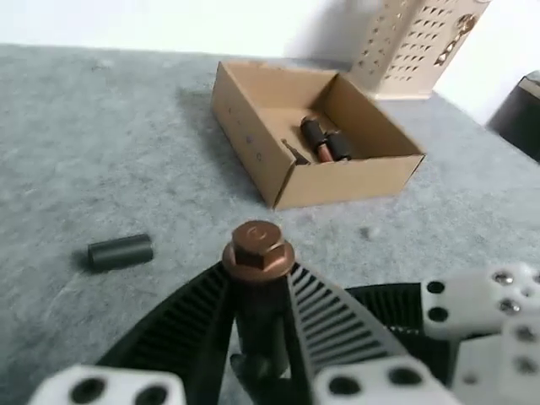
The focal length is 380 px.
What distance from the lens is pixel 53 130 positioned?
297 millimetres

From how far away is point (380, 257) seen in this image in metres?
0.307

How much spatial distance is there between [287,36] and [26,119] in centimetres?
35.0

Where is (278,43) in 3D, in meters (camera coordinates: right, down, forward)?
(0.009, -0.217, 0.524)

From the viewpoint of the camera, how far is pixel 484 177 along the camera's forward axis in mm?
466

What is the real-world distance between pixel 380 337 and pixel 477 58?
789mm

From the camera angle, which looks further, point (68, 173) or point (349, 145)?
point (349, 145)

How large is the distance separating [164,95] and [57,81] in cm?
9.3

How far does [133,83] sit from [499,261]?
386 mm

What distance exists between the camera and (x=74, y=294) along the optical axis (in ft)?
0.687

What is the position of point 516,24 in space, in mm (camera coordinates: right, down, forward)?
(455, -330, 703)

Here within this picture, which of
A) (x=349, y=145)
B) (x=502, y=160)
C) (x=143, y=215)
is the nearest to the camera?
(x=143, y=215)

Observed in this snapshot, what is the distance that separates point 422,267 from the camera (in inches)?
12.37

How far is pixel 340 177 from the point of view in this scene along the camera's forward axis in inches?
12.12

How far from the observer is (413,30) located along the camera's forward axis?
0.474 metres

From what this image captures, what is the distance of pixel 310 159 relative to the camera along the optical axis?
37.6 centimetres

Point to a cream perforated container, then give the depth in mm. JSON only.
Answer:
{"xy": [413, 34], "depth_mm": 479}

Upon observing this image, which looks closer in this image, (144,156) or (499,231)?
(144,156)
